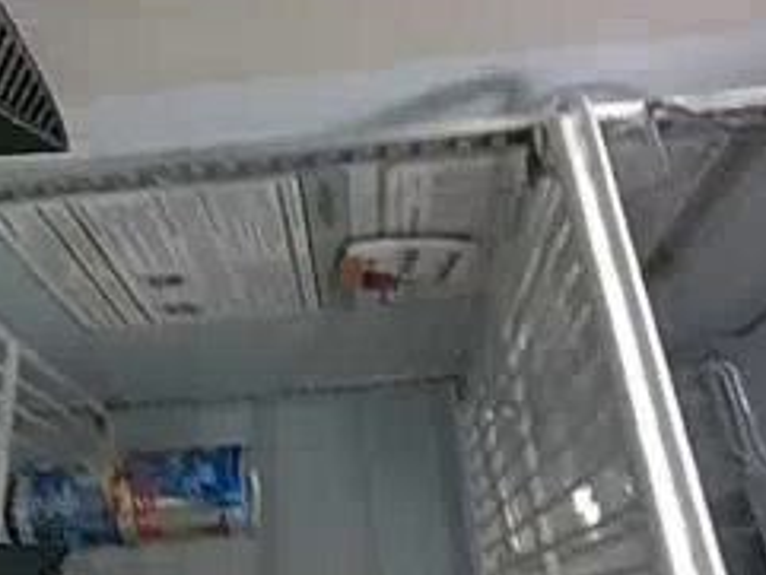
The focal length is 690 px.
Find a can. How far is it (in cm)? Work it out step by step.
Pixel: (185, 500)
Opposite edges: (115, 498), (254, 489)
Size in pixels = √((254 - 115)² + (498 - 489)²) = 139 px
True size ≈ 7.4 cm
Depth = focal length × true size / size in pixels = 690 × 7.4 / 139 = 36.7 cm
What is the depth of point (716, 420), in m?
0.511
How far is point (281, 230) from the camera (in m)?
0.328
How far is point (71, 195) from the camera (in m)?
0.290
